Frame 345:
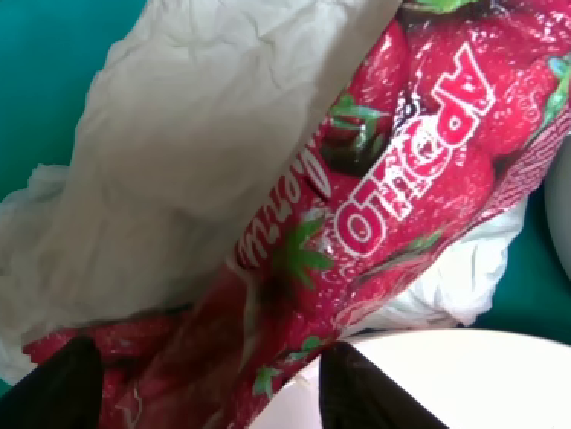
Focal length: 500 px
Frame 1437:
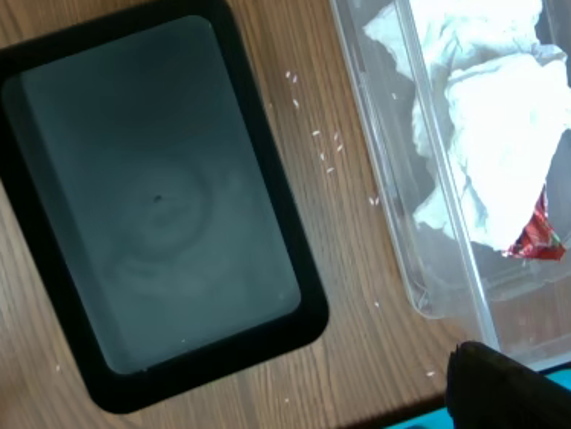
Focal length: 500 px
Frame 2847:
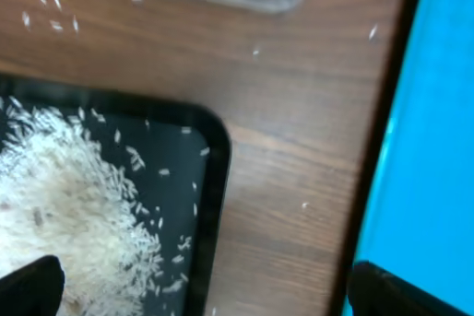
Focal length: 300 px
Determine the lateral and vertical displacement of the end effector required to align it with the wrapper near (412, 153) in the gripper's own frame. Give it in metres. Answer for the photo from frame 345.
right: 0.031, up: 0.044
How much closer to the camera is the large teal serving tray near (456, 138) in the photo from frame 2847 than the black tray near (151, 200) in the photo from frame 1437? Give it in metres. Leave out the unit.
0.176
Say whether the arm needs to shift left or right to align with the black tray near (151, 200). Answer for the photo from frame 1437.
left
